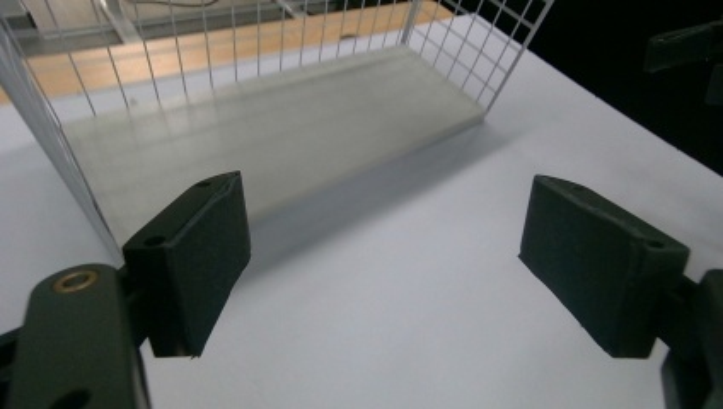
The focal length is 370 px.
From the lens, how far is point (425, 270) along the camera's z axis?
300mm

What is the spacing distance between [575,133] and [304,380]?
44.9cm

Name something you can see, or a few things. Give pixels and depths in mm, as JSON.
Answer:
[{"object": "pale flat board", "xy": [273, 128], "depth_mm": 339}]

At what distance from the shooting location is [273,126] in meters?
0.34

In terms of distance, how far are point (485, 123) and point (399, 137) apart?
136 millimetres

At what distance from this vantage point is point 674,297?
7.1 cm

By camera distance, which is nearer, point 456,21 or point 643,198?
point 643,198

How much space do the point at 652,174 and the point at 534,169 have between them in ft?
0.58

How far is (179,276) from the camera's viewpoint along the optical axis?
0.07 m

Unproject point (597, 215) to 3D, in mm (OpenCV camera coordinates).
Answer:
(52, 2, 81)

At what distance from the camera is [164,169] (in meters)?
0.29

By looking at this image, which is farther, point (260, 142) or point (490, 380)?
point (260, 142)

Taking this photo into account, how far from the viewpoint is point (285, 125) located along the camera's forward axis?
346 mm

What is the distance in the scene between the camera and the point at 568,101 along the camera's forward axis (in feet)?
1.74

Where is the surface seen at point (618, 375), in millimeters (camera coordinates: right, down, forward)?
(194, 130, 278)

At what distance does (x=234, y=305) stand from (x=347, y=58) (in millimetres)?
315

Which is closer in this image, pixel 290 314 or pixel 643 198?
pixel 290 314

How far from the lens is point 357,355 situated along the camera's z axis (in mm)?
246
